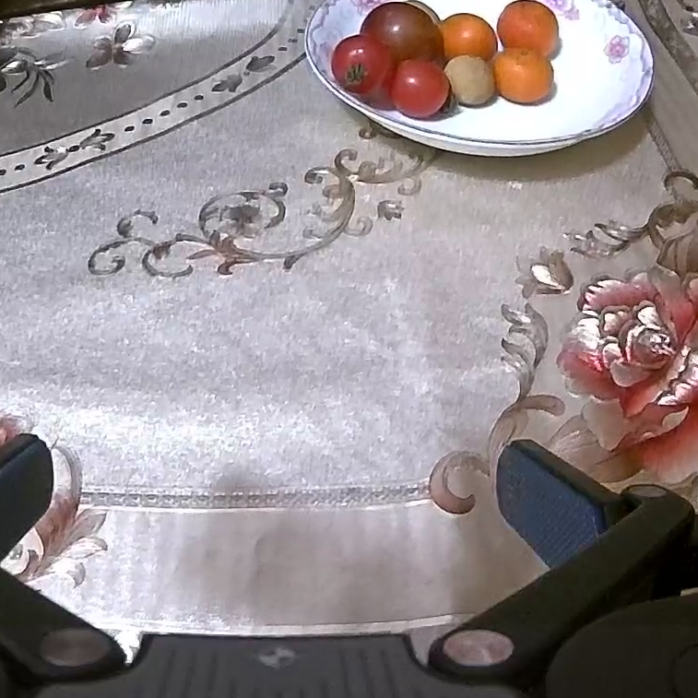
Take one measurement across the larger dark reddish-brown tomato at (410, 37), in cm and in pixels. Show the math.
True span ≈ 4.3 cm
Endpoints: (375, 7), (441, 63)
Apparent span = √((441 − 375)² + (63 − 7)²) = 87 px
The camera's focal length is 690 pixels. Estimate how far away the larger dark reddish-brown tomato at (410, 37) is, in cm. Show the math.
Distance = focal length × true span / apparent span = 690 × 4.3 / 87 = 34.1 cm
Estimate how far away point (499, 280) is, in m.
0.27
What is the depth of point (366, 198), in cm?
30.3
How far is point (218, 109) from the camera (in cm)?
35.5
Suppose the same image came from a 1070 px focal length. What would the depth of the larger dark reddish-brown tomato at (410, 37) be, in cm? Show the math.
Distance = focal length × true span / apparent span = 1070 × 4.3 / 87 = 52.9 cm
